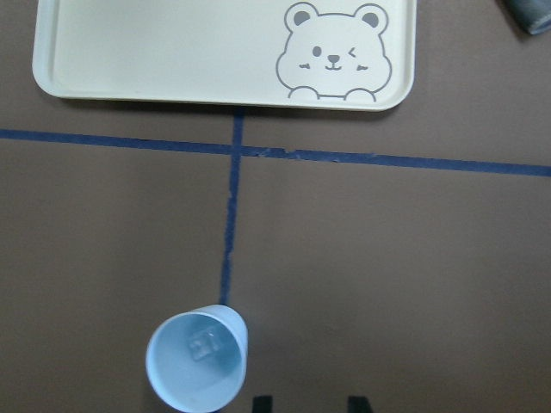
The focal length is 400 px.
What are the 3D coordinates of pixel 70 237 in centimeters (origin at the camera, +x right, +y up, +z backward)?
(-21.0, -3.2, -40.5)

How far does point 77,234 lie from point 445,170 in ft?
1.213

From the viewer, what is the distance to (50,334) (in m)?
0.401

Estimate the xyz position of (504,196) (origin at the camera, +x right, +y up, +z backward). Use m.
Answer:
(0.215, 0.008, -0.377)

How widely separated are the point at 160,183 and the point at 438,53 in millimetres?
303

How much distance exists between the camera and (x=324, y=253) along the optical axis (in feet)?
1.265

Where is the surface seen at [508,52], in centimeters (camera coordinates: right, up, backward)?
(22.4, 14.7, -38.3)

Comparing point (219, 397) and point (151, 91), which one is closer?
point (219, 397)

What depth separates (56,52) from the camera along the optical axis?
415 millimetres

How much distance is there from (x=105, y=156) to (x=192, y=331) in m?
0.197

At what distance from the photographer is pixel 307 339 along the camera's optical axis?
383 mm

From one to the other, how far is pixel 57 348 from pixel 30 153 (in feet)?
0.660

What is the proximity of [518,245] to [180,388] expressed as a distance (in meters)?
0.330

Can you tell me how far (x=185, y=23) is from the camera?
0.407 m

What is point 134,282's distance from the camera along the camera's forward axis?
39.8 centimetres

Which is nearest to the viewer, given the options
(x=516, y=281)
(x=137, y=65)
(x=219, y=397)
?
(x=219, y=397)

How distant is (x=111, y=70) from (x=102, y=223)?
0.517 ft

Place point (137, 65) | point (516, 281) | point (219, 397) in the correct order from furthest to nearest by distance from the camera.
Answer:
point (137, 65) → point (516, 281) → point (219, 397)

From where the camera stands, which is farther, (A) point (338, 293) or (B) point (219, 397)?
(A) point (338, 293)

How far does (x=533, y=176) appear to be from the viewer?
37.6 cm

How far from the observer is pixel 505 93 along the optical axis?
1.251 feet

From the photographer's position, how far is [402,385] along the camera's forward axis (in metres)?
0.374

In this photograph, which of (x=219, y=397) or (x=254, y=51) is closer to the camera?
(x=219, y=397)
